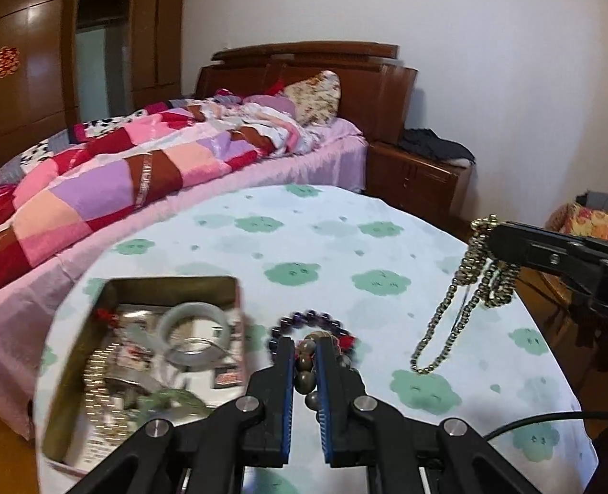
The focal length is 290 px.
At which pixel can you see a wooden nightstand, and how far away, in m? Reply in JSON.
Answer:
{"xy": [418, 175], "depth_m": 1.395}

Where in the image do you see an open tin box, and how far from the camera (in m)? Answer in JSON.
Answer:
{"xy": [74, 357], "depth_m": 0.175}

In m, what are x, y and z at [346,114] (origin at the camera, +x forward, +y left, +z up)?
(1.627, -0.252, 0.795)

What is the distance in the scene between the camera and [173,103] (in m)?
1.961

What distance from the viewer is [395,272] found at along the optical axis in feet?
1.183

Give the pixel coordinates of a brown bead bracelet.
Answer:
(305, 371)

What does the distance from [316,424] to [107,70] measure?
13.669ft

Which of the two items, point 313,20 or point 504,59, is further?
point 313,20

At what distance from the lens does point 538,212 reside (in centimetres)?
132.0

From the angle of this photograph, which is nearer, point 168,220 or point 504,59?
point 168,220

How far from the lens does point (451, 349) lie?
0.849 ft

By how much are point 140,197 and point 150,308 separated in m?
0.637

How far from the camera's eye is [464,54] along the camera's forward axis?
48.26 inches

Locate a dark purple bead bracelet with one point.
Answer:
(313, 318)

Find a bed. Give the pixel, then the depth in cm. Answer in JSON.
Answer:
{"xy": [108, 180], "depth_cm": 71.9}

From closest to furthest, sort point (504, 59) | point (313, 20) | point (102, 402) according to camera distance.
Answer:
point (102, 402), point (504, 59), point (313, 20)

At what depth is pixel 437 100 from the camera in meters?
1.472

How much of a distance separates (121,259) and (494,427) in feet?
1.535

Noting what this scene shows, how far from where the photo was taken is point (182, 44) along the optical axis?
2643 mm

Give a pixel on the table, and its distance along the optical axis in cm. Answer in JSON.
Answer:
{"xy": [347, 237], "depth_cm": 41.9}

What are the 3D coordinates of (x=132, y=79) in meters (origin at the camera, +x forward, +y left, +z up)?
(2.365, 1.806, 1.835)

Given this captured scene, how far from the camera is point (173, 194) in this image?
0.868 metres

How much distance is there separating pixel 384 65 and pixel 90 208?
63.00 inches
